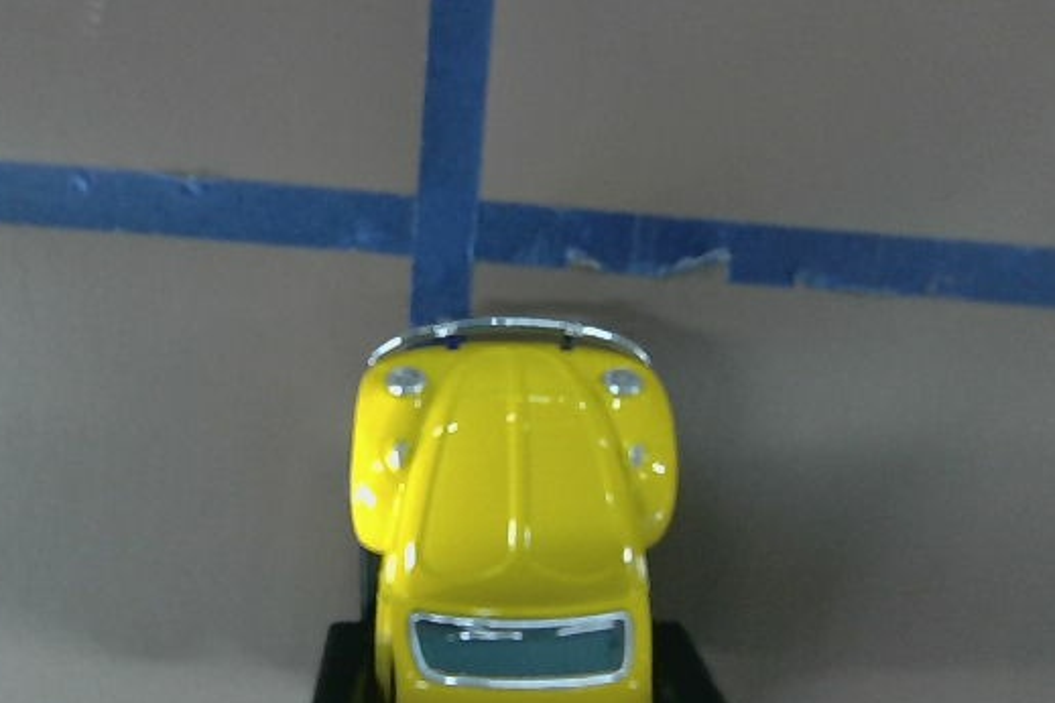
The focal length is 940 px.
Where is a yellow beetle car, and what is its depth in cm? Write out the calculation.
Position in the image: (513, 480)
Endpoints: (381, 570), (645, 570)
Size in pixels = 645 - 381 = 264 px
Real size ~ 3.6 cm
Depth = focal length * real size / size in pixels = 940 * 3.6 / 264 = 12.8 cm
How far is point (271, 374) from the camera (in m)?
0.155
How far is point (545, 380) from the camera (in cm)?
13.2
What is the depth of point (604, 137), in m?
0.151
